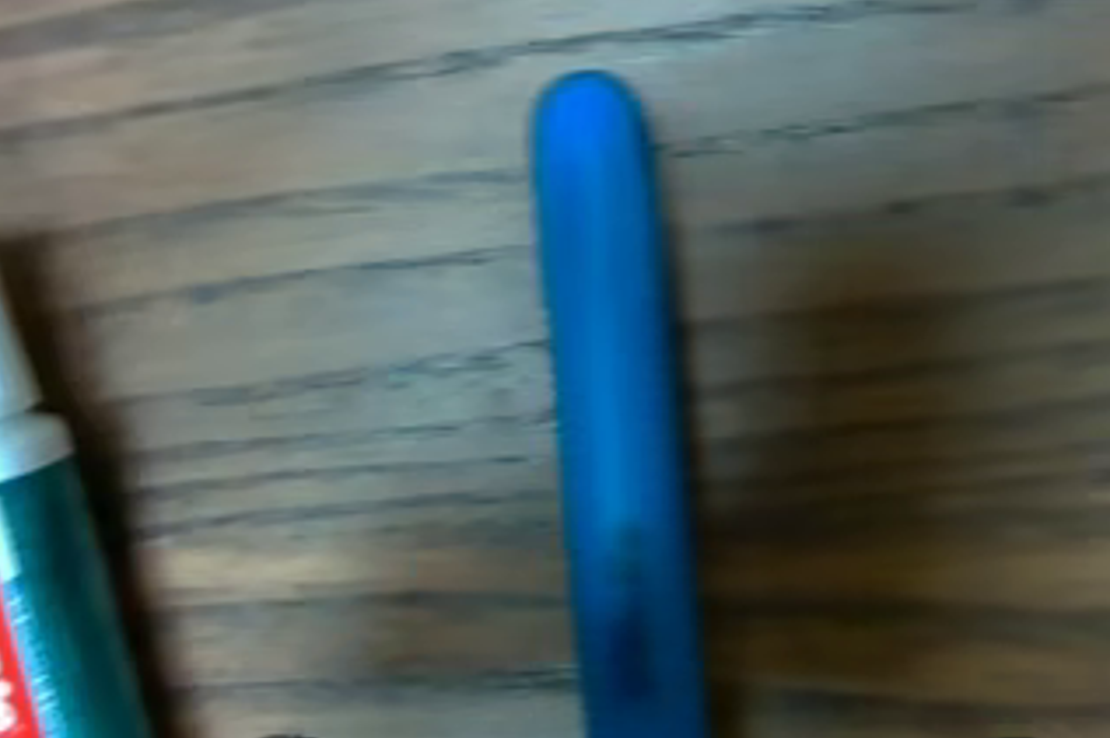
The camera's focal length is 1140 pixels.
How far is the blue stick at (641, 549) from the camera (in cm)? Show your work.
Physical size ≈ 1.1 cm
Edge pixels: (564, 556), (694, 545)
Size in pixels = √((694 − 564)² + (556 − 545)²) = 130 px
Distance = focal length × physical size / size in pixels = 1140 × 1.1 / 130 = 9.6 cm
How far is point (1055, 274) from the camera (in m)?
0.104
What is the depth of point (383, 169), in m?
0.106
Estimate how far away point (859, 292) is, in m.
0.105
